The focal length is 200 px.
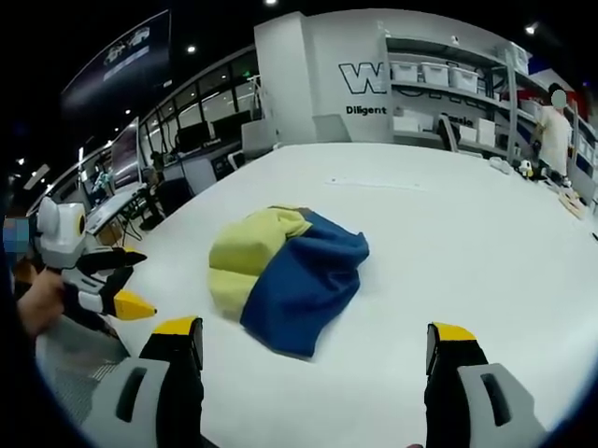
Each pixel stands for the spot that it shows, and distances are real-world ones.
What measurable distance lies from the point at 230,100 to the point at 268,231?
402.6cm

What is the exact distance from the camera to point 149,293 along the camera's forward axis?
25.8 centimetres

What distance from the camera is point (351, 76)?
1.914 m

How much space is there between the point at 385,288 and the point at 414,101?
2669mm

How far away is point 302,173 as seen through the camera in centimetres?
63.0

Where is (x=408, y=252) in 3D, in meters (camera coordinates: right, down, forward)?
(0.149, 0.029, 0.271)

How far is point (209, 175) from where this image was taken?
1.929 metres

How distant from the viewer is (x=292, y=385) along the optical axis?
146 mm

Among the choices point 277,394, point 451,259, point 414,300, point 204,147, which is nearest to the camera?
point 277,394

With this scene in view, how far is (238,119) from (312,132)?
4.794 feet

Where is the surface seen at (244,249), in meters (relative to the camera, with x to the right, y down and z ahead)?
(-0.078, 0.019, 0.224)

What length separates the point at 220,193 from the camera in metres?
0.591

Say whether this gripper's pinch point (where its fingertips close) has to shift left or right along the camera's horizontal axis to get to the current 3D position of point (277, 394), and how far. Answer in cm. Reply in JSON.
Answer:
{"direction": "left", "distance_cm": 4.2}

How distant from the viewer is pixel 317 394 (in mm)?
137

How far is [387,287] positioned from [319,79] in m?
2.805

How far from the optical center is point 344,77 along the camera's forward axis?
1.957 metres

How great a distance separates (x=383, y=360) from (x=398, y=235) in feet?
0.683

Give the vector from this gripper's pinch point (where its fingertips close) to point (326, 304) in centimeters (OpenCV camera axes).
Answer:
(0.7, 2.4, 8.1)

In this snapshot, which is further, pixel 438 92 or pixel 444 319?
pixel 438 92

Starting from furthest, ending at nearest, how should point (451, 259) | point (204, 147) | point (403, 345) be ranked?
point (204, 147)
point (451, 259)
point (403, 345)

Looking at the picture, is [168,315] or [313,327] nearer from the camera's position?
[313,327]

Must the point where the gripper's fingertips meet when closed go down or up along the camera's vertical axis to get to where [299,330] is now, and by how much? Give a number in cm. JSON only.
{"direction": "down", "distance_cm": 4.4}

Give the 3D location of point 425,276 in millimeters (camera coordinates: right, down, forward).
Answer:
(156, 59, 229)

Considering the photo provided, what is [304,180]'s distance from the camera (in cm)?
56.6

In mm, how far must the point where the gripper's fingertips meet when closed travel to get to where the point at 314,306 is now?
79

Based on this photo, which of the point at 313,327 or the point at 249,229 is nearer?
the point at 313,327

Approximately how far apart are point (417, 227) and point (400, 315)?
18.7 cm
